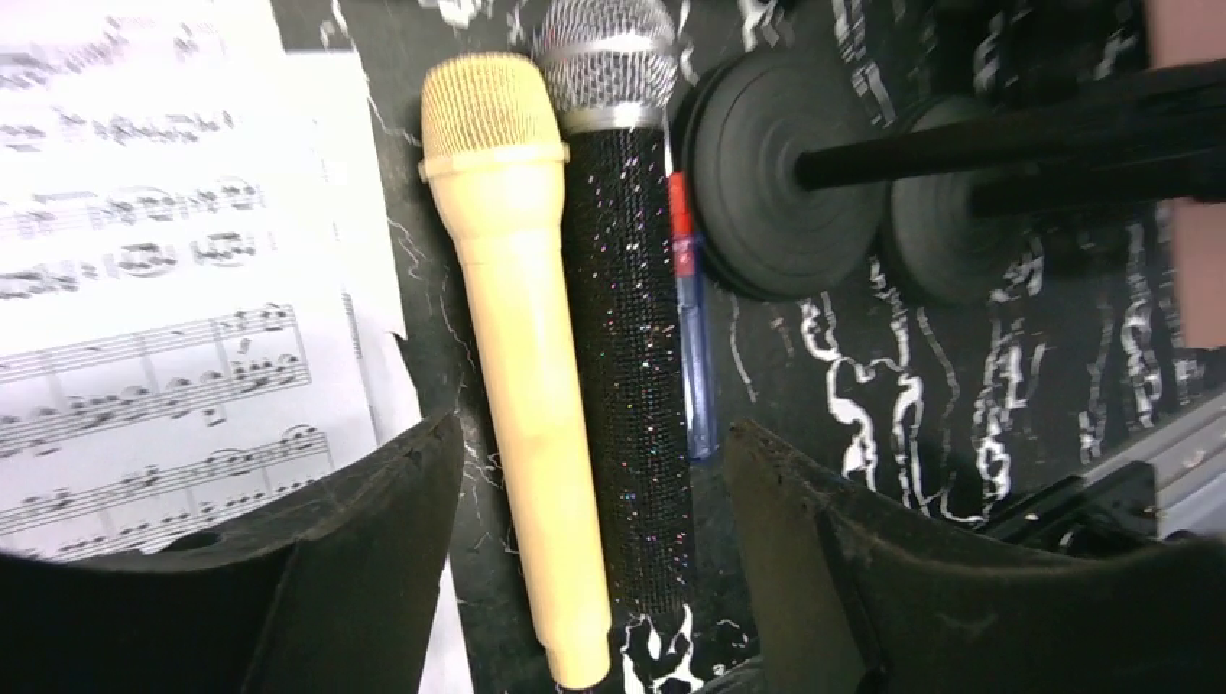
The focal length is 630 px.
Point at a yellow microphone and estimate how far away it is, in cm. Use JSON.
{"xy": [492, 140], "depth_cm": 19.3}
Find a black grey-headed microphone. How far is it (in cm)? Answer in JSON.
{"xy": [602, 51], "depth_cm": 20.5}
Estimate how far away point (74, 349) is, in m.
0.189
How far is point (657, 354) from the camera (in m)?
0.233
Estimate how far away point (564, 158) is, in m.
0.212
